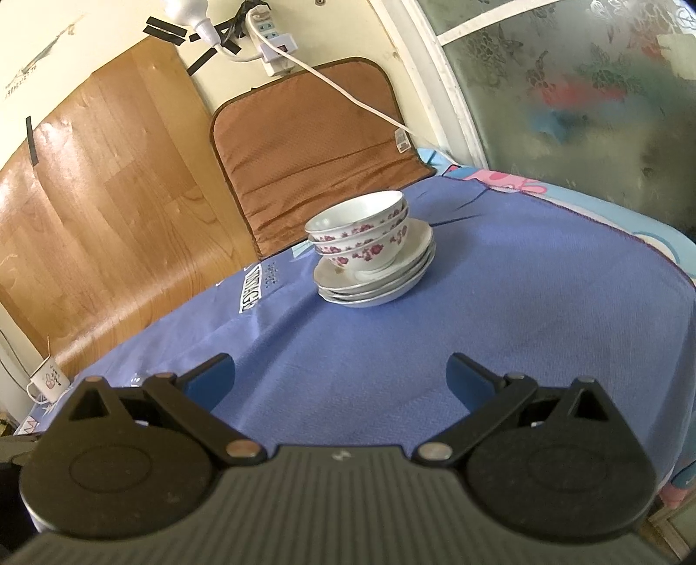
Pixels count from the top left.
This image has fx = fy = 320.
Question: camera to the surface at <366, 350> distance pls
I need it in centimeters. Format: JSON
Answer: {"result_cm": 24.1}

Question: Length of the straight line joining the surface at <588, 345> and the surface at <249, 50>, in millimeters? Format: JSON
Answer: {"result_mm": 696}

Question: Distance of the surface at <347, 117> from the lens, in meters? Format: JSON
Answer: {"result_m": 0.591}

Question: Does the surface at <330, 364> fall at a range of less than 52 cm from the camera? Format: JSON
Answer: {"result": true}

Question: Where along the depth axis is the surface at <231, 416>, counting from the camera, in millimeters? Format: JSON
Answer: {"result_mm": 236}

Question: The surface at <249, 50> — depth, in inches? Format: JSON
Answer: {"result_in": 20.2}

